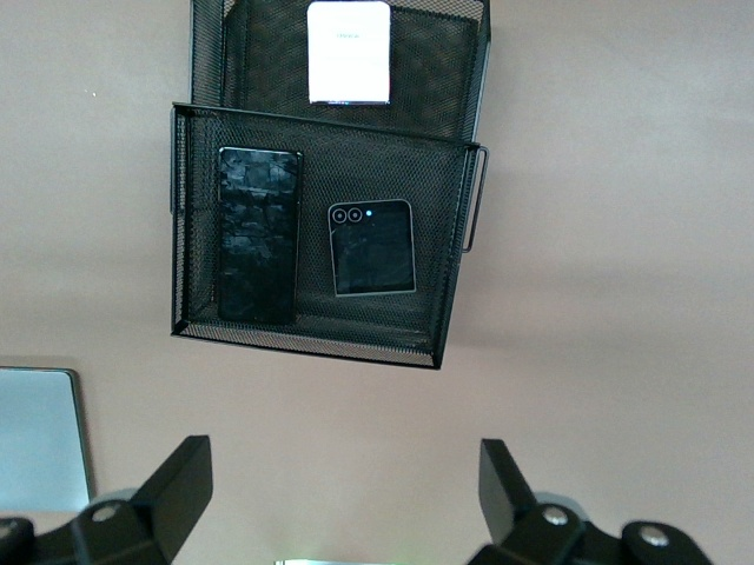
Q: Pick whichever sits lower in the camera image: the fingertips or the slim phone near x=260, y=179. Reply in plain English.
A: In the camera image, the fingertips appear lower than the slim phone near x=260, y=179.
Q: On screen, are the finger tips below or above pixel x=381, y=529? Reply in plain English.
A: The finger tips appear above pixel x=381, y=529 in the picture.
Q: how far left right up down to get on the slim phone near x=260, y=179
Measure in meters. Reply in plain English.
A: In the wrist camera view, aligning the jaws with the slim phone near x=260, y=179 takes a move of 0.088 meters left and 0.122 meters up.
